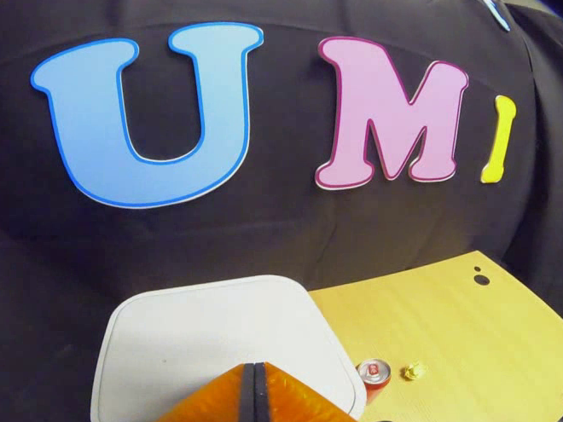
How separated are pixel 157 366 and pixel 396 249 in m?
0.626

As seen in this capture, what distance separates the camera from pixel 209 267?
514 mm

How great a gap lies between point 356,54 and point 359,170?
0.239m

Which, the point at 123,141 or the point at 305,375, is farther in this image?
the point at 123,141

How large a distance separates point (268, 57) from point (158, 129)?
199mm

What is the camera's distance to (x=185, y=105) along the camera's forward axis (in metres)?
0.342

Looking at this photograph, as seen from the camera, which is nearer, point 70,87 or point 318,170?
point 70,87

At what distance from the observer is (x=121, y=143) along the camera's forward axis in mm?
334

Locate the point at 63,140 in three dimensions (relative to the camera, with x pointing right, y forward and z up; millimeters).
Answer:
(-315, 297, 131)

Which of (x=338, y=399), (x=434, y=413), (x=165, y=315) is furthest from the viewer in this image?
(x=434, y=413)

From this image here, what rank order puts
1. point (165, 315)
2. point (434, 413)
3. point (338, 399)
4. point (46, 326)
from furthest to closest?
point (46, 326), point (434, 413), point (165, 315), point (338, 399)

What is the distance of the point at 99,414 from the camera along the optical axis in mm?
110

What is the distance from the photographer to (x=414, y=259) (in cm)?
71.7

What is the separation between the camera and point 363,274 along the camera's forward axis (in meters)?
0.673

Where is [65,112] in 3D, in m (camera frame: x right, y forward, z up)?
(-0.303, 0.278, 0.175)

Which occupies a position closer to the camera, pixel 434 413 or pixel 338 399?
pixel 338 399

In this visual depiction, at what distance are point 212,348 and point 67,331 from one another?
55.9 cm

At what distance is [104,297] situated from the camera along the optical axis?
472 mm

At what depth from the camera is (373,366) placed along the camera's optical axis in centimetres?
34.2

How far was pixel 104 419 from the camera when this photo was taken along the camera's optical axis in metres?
0.108

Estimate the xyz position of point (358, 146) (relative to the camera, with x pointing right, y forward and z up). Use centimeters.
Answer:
(13.7, 45.7, 13.1)

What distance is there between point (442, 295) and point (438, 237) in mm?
184

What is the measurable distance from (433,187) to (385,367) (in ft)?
1.493
